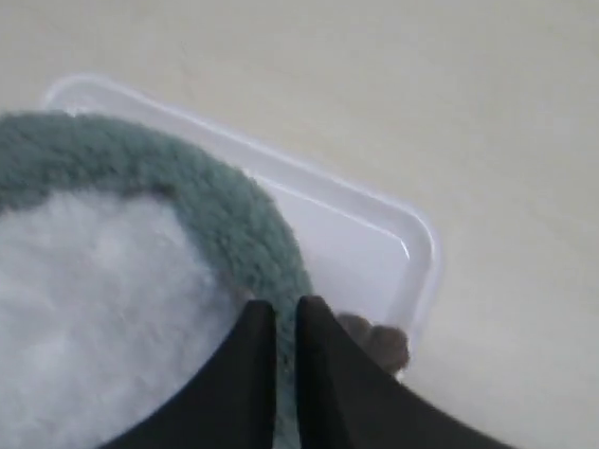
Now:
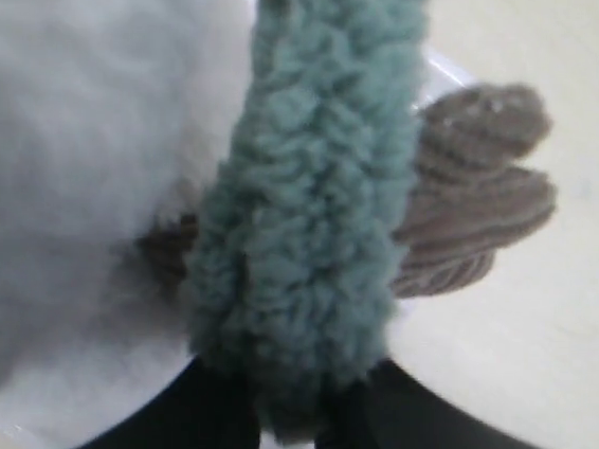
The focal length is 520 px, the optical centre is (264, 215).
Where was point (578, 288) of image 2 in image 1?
[513, 325]
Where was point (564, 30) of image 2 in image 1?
[462, 156]
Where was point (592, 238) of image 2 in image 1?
[514, 289]
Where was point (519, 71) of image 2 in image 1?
[437, 190]
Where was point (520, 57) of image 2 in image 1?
[436, 181]
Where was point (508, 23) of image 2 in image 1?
[423, 161]
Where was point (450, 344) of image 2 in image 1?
[434, 381]
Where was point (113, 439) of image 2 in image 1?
on the gripper
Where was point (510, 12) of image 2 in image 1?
[422, 153]
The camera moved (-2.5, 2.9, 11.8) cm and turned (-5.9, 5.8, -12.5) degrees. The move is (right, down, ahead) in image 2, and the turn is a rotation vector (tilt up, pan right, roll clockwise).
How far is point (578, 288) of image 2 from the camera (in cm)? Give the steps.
In image 1: (513, 325)
Lens distortion: small
Corrected for the turn = (513, 325) rotated by (5.9, -5.8, 12.5) degrees = (425, 310)
Disparity in x = 425 − 578 = -153 px
Pixels from centre = 425 − 264 = 161 px
Depth = (focal length × move right − pixels from centre × move ahead) / disparity = (520 × (-2.5) − 161 × 11.8) / (-153) = (-1300 − 1899.8) / (-153) = -3199.8 / (-153) = 20.9 cm
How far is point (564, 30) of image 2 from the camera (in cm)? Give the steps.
In image 1: (462, 156)
Lens distortion: small
Corrected for the turn = (462, 156) rotated by (5.9, -5.8, 12.5) degrees = (420, 142)
Disparity in x = 420 − 564 = -144 px
Pixels from centre = 420 − 264 = 156 px
Depth = (focal length × move right − pixels from centre × move ahead) / disparity = (520 × (-2.5) − 156 × 11.8) / (-144) = (-1300 − 1840.8) / (-144) = -3140.8 / (-144) = 21.8 cm
